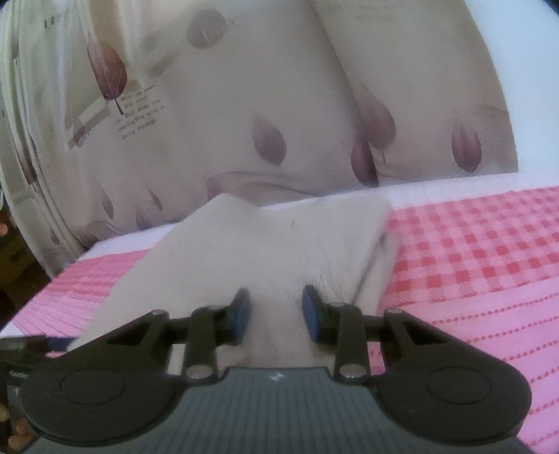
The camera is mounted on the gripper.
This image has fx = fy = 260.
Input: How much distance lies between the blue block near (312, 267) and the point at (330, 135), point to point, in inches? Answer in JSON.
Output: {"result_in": null}
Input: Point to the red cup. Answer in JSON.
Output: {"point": null}
